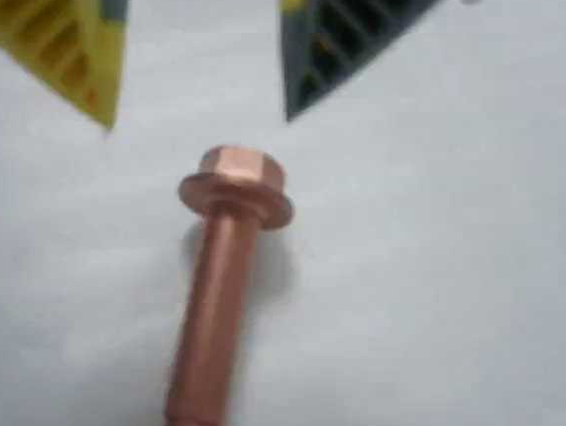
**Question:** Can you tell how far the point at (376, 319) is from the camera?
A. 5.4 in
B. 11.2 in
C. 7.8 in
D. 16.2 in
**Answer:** C

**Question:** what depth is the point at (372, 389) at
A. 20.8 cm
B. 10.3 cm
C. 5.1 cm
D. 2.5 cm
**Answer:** A

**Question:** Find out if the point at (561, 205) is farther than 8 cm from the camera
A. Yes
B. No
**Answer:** A

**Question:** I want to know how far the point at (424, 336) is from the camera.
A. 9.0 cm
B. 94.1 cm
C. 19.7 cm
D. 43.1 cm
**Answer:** C

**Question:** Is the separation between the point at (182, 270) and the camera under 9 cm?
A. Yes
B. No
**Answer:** B

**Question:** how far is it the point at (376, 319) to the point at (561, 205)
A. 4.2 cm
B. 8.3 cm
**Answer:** B

